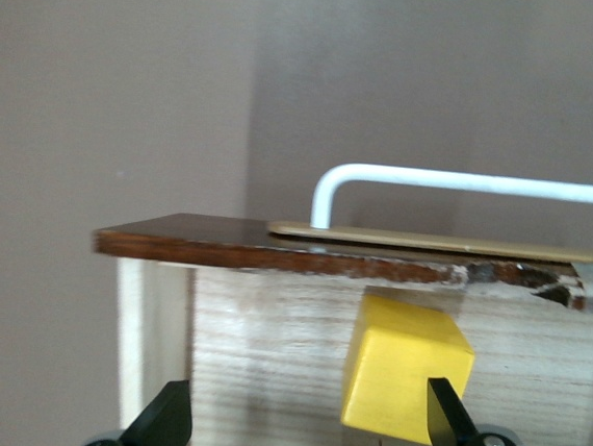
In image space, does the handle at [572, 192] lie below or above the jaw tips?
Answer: above
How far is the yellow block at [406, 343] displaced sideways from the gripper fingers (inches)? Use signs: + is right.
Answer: +1.6
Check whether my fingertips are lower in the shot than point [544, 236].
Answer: yes
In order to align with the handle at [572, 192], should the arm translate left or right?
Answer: right
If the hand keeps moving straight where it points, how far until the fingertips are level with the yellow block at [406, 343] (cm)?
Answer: 1.1
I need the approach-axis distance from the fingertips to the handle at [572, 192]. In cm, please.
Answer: 1.9
